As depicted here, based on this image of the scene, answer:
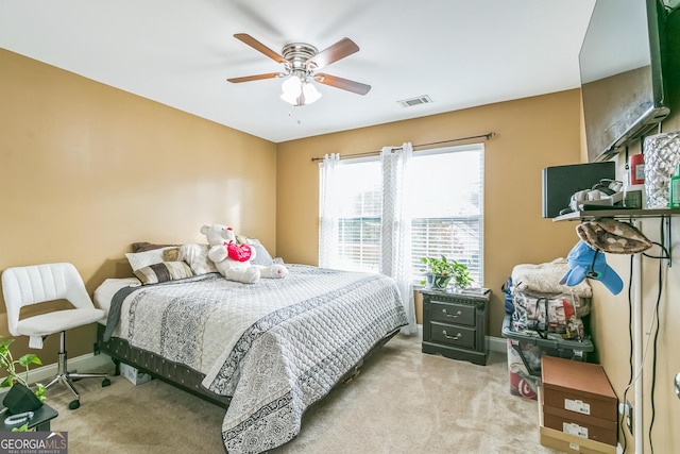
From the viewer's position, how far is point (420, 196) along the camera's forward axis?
12.4ft

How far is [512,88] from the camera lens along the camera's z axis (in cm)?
303

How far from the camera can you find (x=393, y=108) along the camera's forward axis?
11.7 ft

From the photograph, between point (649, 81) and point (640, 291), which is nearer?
point (649, 81)

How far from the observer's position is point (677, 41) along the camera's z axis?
0.96 m

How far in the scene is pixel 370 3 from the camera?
1.90 m

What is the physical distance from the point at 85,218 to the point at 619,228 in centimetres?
369

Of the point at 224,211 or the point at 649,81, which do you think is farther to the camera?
the point at 224,211

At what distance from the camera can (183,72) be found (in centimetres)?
273

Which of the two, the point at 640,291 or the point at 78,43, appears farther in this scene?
the point at 78,43

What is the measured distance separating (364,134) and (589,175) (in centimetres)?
298

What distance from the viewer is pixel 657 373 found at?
1.18 m

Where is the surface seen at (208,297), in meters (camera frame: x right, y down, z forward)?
(-0.95, 0.51, 2.28)

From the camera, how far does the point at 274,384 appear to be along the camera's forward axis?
1673 mm

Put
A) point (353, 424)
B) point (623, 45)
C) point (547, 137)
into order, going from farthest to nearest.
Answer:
point (547, 137)
point (353, 424)
point (623, 45)

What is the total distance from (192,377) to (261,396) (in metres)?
0.63

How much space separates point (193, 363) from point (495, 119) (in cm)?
354

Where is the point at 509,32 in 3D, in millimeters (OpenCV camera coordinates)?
(1156, -1327, 2152)

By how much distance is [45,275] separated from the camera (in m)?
2.49

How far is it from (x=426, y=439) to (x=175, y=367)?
5.44 feet

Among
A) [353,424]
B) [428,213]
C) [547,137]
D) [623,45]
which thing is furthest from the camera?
[428,213]

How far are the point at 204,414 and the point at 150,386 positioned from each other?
68 cm

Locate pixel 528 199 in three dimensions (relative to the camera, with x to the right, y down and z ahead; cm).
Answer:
(190, -28, 319)
